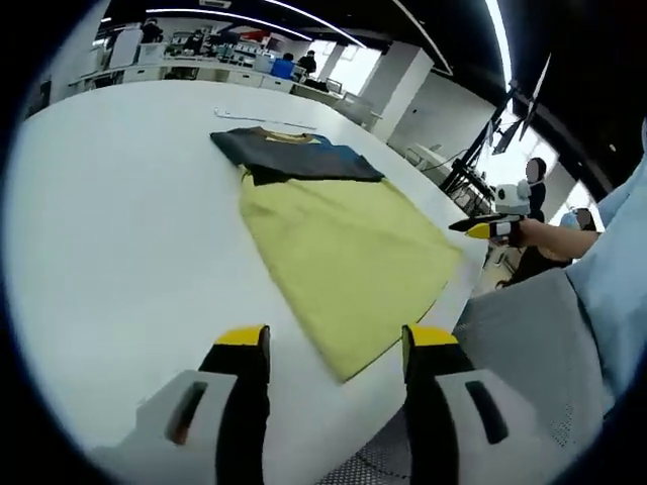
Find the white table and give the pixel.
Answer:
(121, 222)

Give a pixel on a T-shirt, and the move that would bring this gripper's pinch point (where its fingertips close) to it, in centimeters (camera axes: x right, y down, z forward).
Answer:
(345, 243), offset (1.5, -4.3, 11.9)

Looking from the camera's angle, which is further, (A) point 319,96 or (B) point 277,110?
(A) point 319,96

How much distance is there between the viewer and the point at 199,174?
8.62 inches

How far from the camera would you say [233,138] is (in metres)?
0.302

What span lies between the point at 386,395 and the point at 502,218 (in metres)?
0.390

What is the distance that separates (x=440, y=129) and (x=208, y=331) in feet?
17.583

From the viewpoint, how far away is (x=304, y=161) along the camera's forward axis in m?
0.343

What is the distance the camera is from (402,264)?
267 mm

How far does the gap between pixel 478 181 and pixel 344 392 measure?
2.951 ft

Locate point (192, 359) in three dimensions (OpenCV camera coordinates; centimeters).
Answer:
(-9.0, 7.8, 9.6)

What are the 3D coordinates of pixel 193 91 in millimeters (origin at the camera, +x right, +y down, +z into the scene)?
(-478, -492, 475)

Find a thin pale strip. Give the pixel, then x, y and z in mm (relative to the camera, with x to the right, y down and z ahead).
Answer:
(265, 119), at (-174, -295, 461)

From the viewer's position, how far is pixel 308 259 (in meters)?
0.202

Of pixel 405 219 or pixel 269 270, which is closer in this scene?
pixel 269 270

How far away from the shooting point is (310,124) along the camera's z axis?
1.914ft

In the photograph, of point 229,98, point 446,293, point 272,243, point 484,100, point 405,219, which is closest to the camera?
point 272,243

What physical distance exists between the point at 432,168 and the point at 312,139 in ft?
7.452

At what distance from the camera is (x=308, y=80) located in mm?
2226

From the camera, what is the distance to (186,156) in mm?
232
